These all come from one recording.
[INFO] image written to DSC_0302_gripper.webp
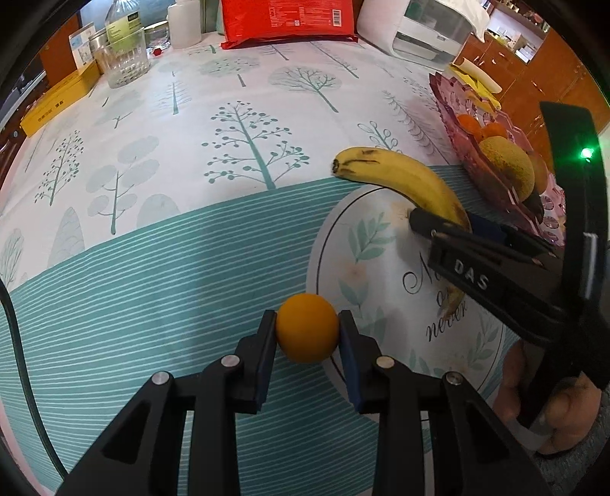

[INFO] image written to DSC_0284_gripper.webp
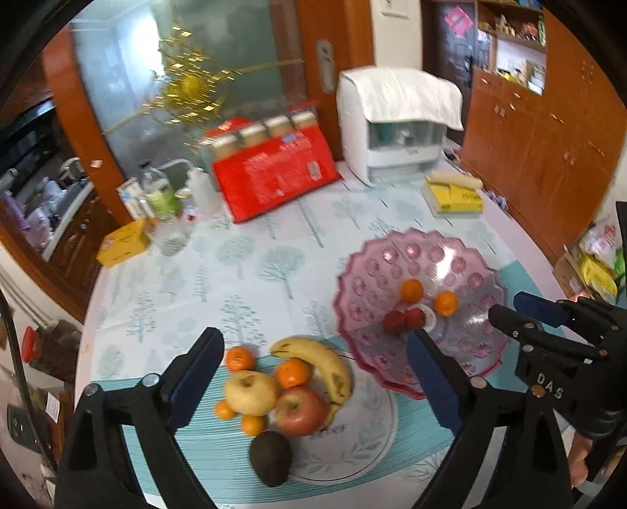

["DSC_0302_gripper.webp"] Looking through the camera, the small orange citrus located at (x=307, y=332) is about 10 centimetres away.
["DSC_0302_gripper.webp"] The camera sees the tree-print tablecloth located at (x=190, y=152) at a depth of 17 centimetres.
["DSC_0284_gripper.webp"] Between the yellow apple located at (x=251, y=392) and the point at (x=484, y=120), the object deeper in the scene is the point at (x=484, y=120).
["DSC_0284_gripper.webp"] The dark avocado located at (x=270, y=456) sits 21 centimetres from the camera.
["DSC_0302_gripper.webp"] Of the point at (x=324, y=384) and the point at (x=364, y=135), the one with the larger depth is the point at (x=364, y=135).
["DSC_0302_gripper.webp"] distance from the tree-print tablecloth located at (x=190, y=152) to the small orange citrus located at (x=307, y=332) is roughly 17 centimetres
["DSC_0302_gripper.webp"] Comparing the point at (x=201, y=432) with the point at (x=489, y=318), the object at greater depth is the point at (x=489, y=318).
